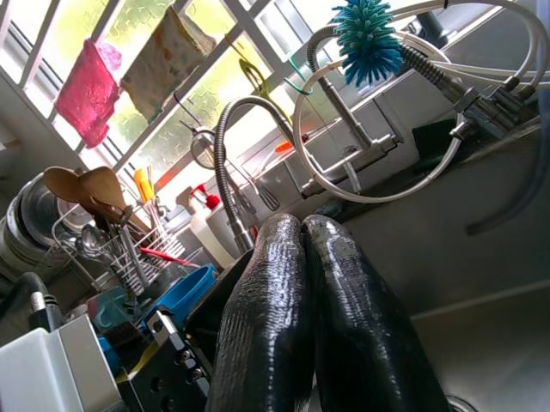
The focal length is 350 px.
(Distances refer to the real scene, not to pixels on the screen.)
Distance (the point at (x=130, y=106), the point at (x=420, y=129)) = 0.652 m.
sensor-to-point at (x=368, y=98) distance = 0.524 m.
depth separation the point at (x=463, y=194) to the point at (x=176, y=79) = 0.207 m.
